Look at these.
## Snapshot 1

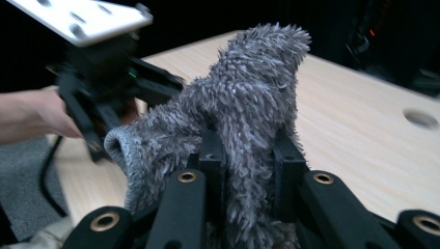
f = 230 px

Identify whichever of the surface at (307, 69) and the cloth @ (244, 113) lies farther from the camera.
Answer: My answer is the surface at (307, 69).
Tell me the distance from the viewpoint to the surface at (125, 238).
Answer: Approximately 5.5cm.
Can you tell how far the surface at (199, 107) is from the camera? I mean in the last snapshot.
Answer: Close to 9.2cm.
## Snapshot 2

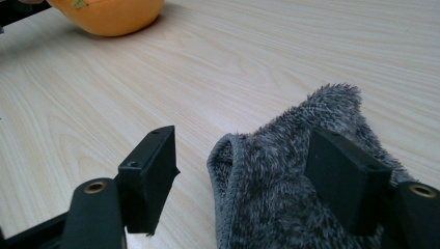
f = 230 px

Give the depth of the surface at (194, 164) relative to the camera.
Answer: Depth: 17.0cm.
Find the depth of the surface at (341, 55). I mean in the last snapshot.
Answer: That's 23.0cm.
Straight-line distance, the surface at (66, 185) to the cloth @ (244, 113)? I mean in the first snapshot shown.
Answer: Looks like 31.0cm.
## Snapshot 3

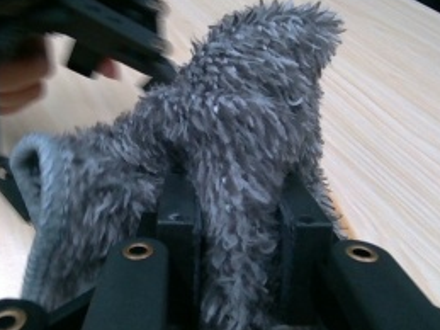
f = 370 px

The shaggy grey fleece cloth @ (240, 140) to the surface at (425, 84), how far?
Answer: They're about 37.0cm apart.
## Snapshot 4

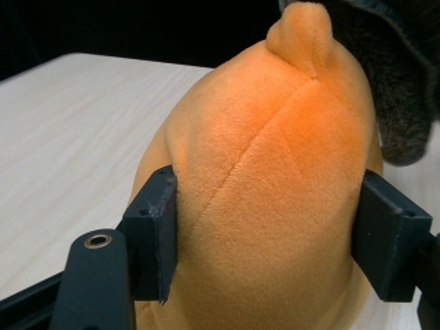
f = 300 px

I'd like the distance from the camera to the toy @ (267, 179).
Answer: Around 8.1cm.
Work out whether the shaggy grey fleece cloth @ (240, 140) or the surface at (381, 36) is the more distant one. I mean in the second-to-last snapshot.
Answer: The farther one is the surface at (381, 36).
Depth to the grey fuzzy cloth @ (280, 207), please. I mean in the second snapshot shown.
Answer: It's 12.1cm away.
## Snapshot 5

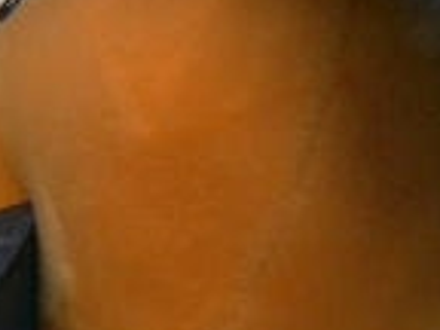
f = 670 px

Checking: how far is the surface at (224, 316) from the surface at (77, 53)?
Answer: Looks like 3.4cm.
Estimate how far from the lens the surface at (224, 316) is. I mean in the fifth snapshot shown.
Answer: 7.1cm, roughly.
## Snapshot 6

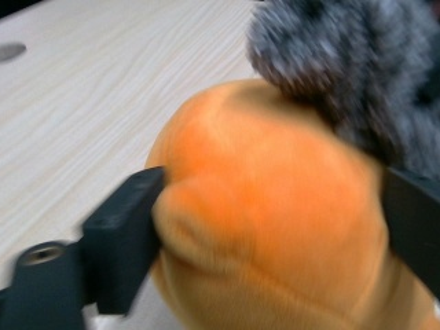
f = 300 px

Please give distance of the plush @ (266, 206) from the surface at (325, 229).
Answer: Roughly 1.6cm.
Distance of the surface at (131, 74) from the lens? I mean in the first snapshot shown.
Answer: The depth is 20.9cm.
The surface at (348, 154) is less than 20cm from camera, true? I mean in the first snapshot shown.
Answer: No
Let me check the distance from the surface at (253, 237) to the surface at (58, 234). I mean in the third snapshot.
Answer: roughly 4.9cm
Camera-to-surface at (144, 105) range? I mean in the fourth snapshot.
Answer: 38.7cm.
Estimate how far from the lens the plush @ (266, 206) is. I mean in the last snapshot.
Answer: I'd estimate 7.6cm.
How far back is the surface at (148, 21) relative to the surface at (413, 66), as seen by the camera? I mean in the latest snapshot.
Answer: Around 31.8cm, I think.
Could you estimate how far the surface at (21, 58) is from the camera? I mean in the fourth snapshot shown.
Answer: 141.1cm, roughly.
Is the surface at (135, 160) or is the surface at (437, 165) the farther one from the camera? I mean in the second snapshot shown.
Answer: The surface at (437, 165), I'd say.
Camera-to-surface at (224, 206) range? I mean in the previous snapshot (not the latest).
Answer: Its depth is about 7.1cm.
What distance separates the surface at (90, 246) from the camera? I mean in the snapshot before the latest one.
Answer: Roughly 7.4cm.
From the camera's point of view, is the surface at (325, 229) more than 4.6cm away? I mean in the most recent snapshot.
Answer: Yes
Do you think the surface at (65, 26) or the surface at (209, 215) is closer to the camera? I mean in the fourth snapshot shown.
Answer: It's the surface at (209, 215).
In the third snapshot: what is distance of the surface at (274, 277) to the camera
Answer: About 8.1cm from the camera.
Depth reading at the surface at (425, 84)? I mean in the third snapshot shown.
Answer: It's about 38.4cm away.
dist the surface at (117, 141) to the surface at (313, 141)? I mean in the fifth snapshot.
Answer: Approximately 2.1cm.
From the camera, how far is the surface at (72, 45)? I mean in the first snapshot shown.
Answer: 16.5cm from the camera.
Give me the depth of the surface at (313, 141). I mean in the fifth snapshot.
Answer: Around 7.3cm.
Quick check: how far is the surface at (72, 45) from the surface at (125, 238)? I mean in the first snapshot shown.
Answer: My estimate is 16.4cm.
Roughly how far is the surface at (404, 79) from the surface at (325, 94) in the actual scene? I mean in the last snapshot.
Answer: 2.5cm or so.
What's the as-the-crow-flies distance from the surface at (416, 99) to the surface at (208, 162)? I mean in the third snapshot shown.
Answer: approx 34.4cm
